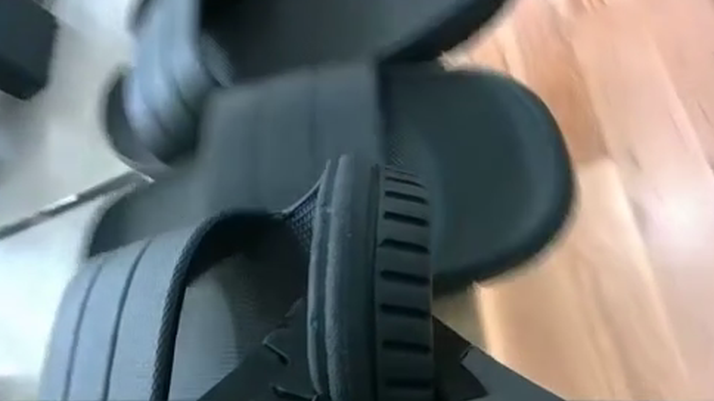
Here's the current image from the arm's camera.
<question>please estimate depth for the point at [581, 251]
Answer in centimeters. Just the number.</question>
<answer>31.0</answer>
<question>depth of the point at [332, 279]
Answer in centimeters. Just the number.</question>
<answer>7.6</answer>
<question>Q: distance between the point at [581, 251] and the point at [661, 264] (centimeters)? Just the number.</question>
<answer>4.2</answer>
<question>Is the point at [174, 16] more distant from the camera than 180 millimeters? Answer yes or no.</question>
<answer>Yes</answer>
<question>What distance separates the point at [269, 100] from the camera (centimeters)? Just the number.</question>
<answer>18.6</answer>
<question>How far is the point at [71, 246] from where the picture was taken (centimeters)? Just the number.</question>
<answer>214.1</answer>
